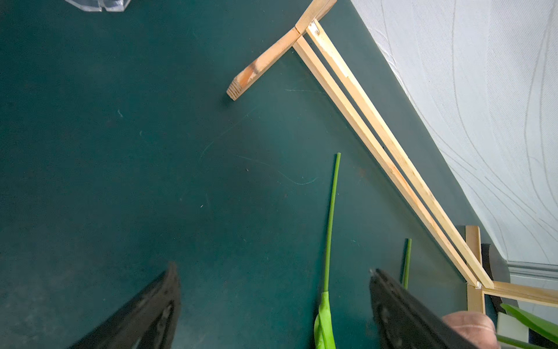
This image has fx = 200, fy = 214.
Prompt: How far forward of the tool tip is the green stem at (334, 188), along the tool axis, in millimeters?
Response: ~153 millimetres.

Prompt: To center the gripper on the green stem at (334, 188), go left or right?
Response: Right.

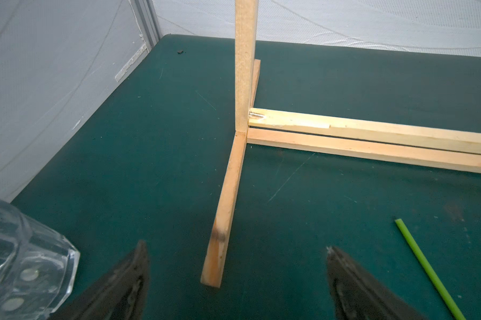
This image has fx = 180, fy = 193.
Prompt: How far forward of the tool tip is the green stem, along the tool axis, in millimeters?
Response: ~18 millimetres.

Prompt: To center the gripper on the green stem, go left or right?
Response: Right.

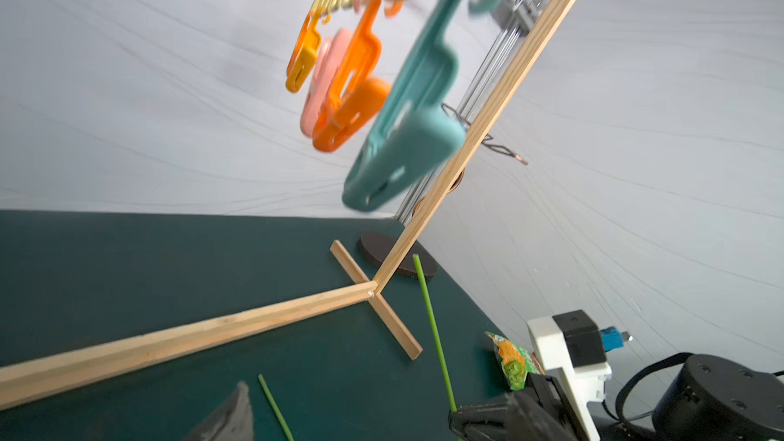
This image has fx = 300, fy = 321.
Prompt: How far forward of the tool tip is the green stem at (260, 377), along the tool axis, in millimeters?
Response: ~187 millimetres.

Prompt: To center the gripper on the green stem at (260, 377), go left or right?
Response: Left.

